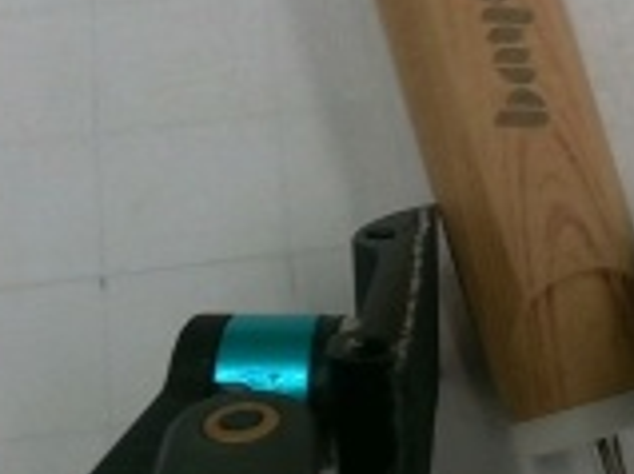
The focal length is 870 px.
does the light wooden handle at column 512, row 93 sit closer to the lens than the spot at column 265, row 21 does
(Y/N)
Y
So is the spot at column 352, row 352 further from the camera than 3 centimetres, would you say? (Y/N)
Y
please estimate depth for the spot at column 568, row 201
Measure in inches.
3.4 inches
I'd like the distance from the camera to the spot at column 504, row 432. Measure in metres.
0.107 metres
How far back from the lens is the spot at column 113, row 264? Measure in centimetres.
11.9 centimetres
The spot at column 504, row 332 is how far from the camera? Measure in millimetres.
87 millimetres
